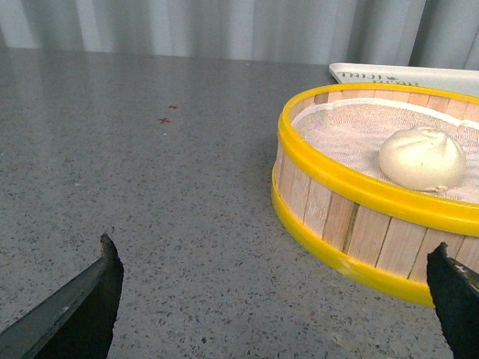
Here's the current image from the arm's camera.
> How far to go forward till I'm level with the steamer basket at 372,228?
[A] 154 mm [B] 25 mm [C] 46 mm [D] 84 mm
D
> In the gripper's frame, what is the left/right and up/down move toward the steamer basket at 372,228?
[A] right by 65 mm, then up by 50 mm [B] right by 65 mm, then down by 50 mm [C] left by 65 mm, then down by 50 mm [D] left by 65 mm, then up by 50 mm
B
